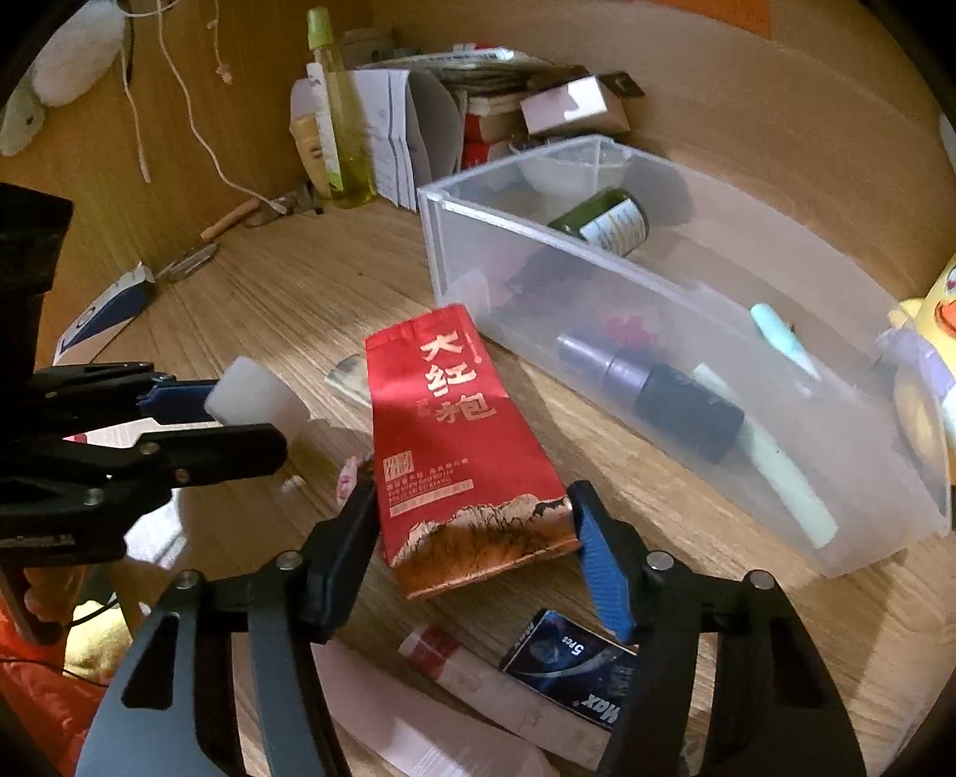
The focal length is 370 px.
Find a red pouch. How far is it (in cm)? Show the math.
Location: (460, 443)
Endpoints: (375, 471), (526, 423)
Span in pixels = √((526 - 375)² + (471 - 423)²) = 158 px
Real span ≈ 5.3 cm
Depth = focal length × real span / span in pixels = 370 × 5.3 / 158 = 12.4 cm
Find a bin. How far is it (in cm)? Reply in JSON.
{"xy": [688, 335], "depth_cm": 9.9}
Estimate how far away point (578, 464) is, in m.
0.145
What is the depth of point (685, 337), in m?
0.100
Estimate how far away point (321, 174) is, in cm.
31.4
